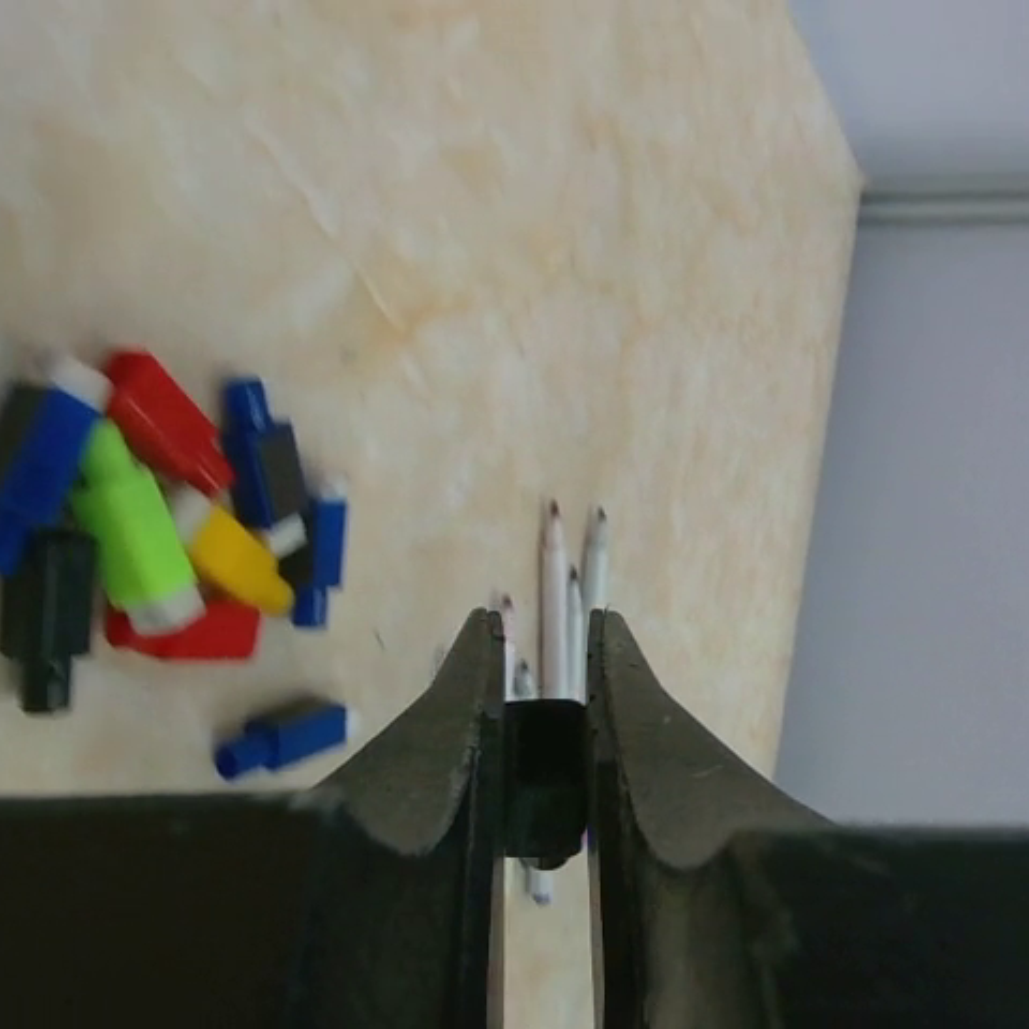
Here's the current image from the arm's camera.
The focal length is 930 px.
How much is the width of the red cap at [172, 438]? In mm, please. That'd be about 15 millimeters.
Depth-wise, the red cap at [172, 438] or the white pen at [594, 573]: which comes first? The red cap is in front.
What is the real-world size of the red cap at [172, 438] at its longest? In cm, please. About 3.4 centimeters.
